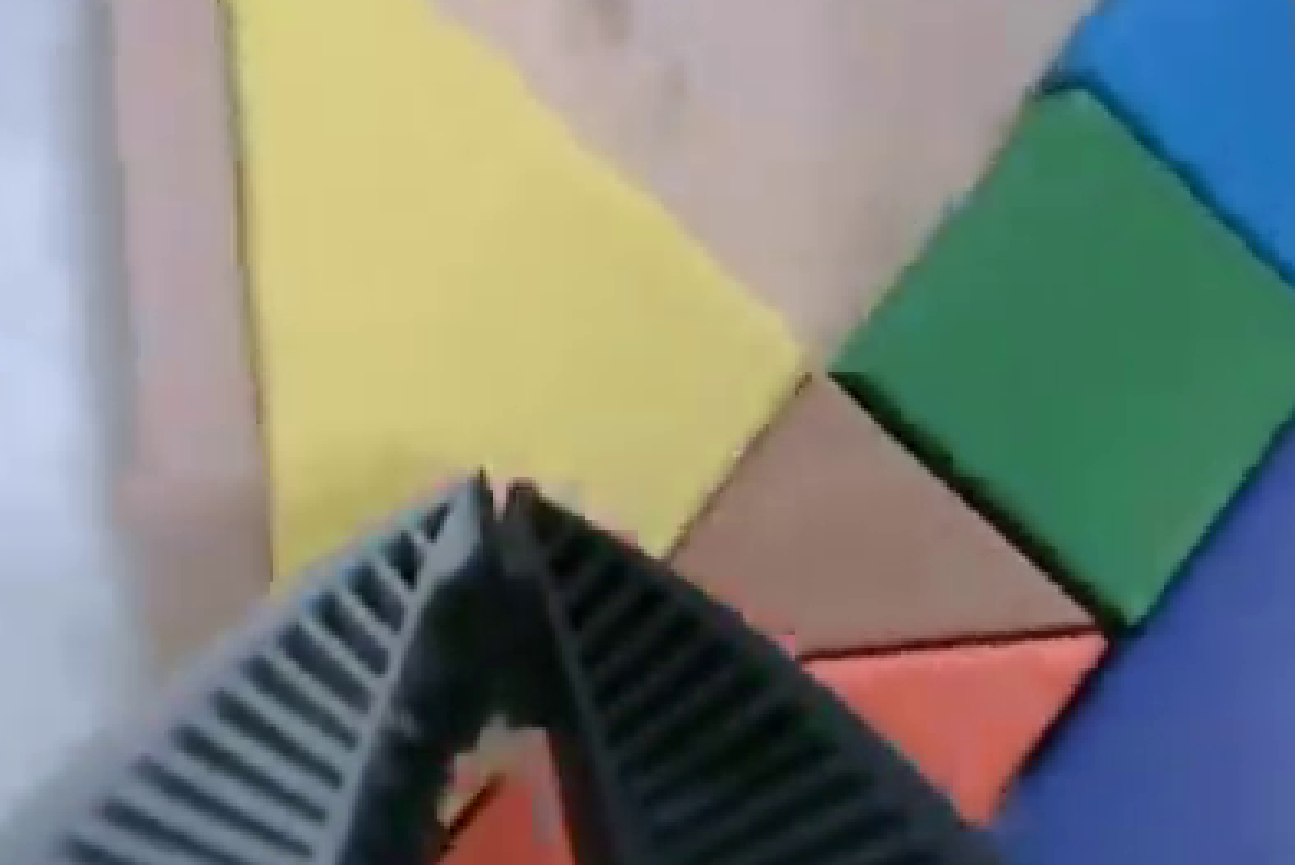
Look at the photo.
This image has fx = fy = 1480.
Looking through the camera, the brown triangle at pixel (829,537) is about 13.5 cm away.
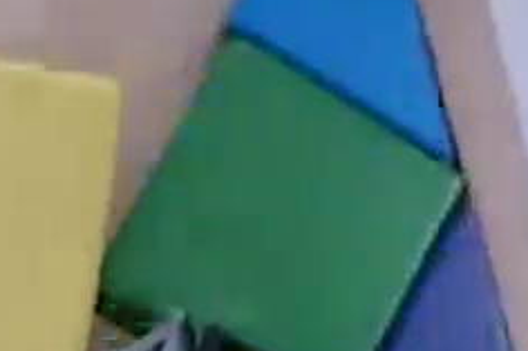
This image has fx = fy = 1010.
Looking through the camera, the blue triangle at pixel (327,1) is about 12.8 cm away.
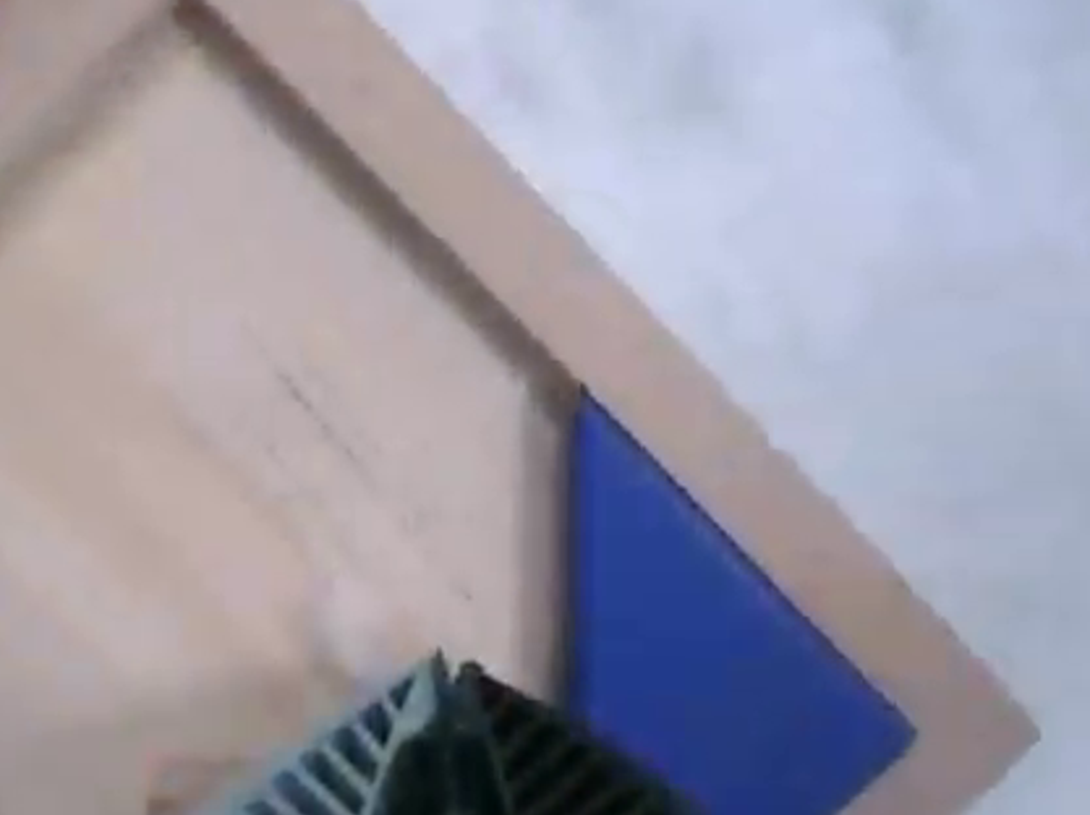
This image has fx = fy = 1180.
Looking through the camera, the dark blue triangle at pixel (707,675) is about 11.7 cm away.
